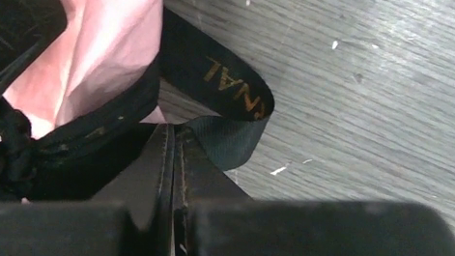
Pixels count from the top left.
The arm's lateral step to align the jaws with the black strap @ [196, 64] is 0.9 centimetres right.
